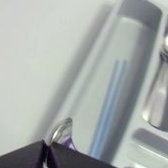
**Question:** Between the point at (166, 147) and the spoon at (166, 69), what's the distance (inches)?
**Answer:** 5.8 inches

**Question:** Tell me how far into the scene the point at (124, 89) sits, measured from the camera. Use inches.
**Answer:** 13.3 inches

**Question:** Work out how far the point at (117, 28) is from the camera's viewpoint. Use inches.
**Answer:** 15.9 inches

